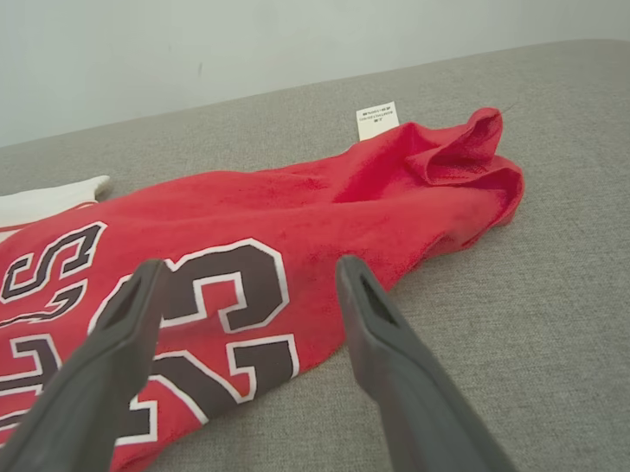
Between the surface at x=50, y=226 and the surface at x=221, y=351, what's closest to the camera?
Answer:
The surface at x=221, y=351.
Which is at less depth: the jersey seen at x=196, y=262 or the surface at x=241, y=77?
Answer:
The jersey seen at x=196, y=262.
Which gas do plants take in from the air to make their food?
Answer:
Carbon dioxide
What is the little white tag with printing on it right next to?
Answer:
The red fabric
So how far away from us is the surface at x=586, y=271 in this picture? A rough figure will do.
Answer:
20 centimeters.
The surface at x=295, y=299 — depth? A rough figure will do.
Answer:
17 centimeters.
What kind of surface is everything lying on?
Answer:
Everything is lying on a flat grey surface with a slightly textured look.
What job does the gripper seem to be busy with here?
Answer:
Possibly handling or folding cloth
